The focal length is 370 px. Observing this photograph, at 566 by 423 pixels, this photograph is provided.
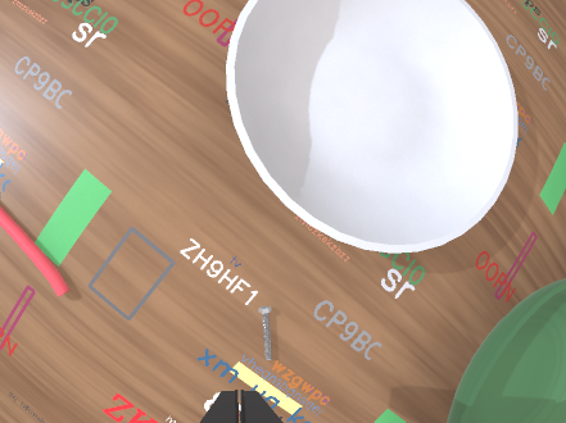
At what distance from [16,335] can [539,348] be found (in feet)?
0.94

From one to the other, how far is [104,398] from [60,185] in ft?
0.34

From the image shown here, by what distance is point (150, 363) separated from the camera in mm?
149

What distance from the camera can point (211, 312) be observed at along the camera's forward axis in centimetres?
15.3

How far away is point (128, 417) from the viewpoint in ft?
0.48

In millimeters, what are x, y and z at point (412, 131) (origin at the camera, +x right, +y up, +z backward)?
(60, 37, -160)

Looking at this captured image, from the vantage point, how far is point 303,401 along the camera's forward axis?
159 millimetres

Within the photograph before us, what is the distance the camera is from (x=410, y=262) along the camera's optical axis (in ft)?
0.54

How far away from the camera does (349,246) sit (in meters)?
0.16

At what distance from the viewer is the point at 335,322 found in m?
0.16

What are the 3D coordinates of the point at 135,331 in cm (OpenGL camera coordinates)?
(-6.5, -5.3, -14.8)

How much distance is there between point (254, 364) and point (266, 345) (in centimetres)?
1.2

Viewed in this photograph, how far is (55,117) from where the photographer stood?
0.466 feet
